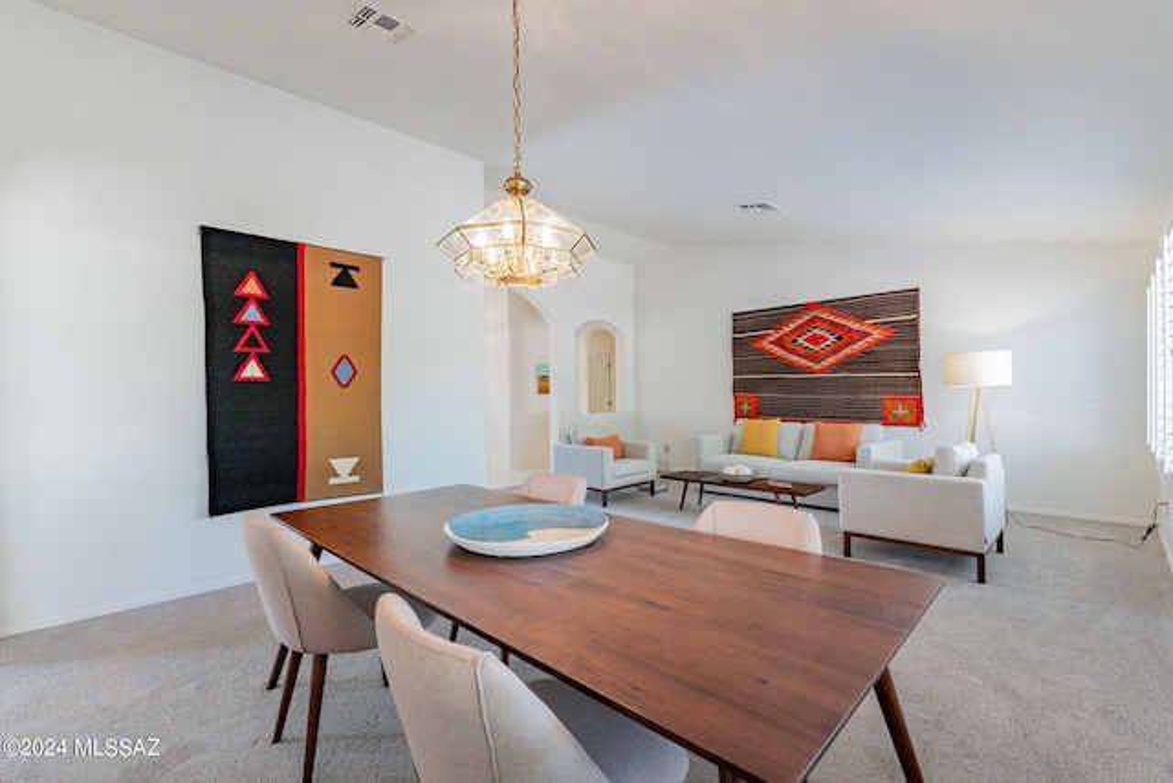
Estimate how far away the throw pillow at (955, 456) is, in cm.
343.8
